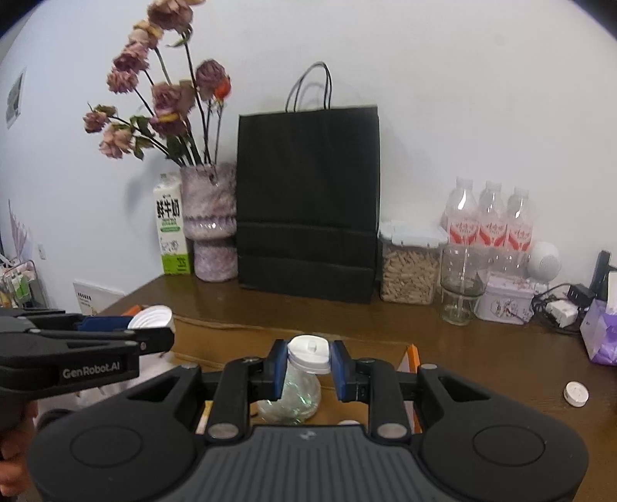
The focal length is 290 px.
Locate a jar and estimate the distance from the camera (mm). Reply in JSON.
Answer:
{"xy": [461, 286], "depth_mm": 424}

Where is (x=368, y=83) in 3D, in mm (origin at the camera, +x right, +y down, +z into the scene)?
(114, -373, 450)

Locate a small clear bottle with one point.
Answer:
(293, 394)

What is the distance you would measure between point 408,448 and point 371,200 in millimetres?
413

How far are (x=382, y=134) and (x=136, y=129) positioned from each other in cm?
49.2

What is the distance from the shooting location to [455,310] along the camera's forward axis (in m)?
0.42

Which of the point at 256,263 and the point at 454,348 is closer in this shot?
the point at 454,348

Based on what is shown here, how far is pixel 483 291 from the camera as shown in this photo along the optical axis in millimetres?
410

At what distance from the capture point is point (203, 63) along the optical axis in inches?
13.65

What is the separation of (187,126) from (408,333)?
0.50 meters

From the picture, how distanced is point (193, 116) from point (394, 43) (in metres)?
0.42

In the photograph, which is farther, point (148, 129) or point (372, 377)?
point (148, 129)

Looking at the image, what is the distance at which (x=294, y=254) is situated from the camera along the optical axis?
1.644 feet

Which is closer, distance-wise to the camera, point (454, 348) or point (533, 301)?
point (454, 348)

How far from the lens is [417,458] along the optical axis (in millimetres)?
46

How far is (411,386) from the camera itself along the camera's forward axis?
8.6 centimetres

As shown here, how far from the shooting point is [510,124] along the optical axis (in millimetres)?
391

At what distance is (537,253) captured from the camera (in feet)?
1.38

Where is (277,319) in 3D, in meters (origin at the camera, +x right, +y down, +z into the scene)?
(-0.050, 0.064, 0.450)
